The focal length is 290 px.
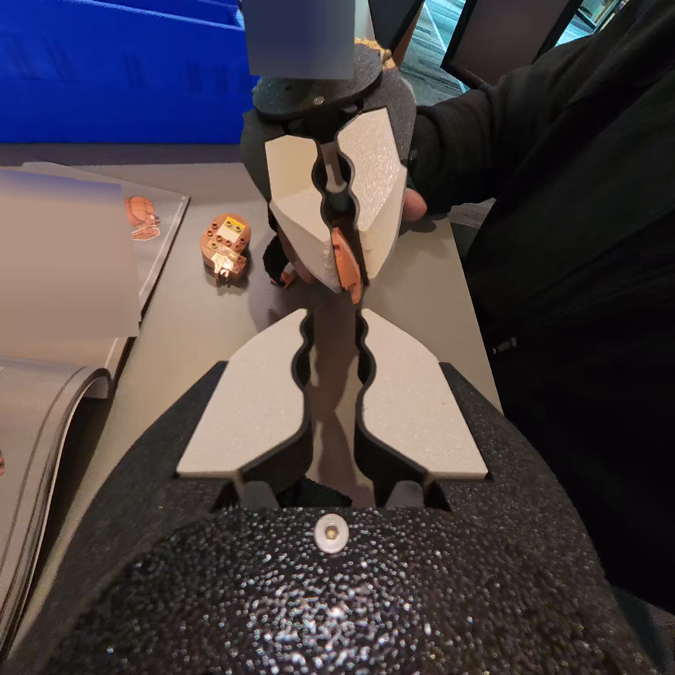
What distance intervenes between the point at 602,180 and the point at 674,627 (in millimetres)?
432

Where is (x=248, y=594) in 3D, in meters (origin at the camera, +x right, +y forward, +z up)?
(-0.013, 0.042, -0.038)

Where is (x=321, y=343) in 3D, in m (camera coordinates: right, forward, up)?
(-0.014, 0.244, -0.005)

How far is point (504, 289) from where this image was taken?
285 mm

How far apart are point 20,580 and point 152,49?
1.159ft

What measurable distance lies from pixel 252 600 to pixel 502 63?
1040 mm

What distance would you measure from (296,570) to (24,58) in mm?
358

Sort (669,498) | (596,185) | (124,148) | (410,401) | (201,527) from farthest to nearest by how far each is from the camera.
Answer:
1. (124,148)
2. (596,185)
3. (669,498)
4. (410,401)
5. (201,527)

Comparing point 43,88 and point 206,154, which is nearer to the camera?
point 43,88

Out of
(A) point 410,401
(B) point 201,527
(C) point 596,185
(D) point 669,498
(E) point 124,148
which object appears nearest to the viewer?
(B) point 201,527

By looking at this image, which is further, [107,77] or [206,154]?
[206,154]

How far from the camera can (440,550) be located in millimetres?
47

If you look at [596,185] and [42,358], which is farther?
[596,185]

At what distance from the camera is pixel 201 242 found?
0.232 m

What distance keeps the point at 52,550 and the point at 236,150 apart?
0.366 meters

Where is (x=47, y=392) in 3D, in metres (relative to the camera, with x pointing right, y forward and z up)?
(-0.147, 0.145, -0.028)

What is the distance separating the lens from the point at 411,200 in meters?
0.176

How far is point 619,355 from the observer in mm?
186

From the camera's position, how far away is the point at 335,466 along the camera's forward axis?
20.3 centimetres

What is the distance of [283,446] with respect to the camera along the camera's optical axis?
67 mm

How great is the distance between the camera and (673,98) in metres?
0.183

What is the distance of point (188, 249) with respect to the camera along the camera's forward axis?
0.249m

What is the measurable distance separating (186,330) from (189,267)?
0.059 m
